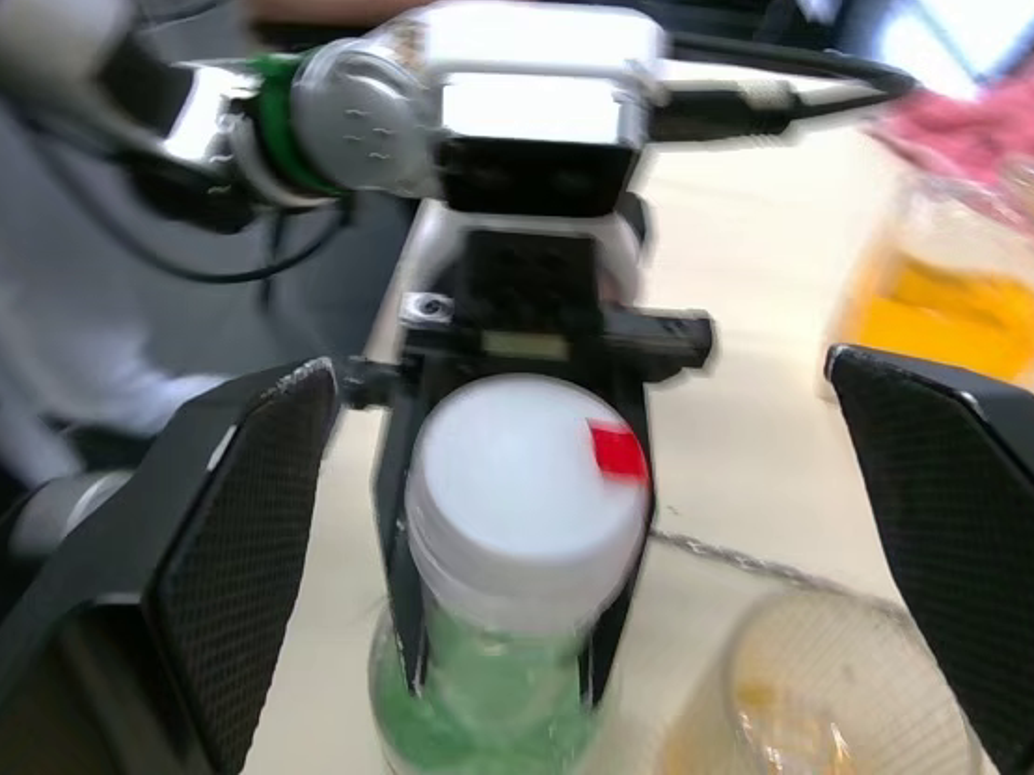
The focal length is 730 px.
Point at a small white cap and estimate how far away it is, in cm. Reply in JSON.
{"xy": [524, 533], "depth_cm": 9.7}
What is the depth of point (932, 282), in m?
0.338
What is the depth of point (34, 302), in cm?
88.4
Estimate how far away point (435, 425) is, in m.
0.111
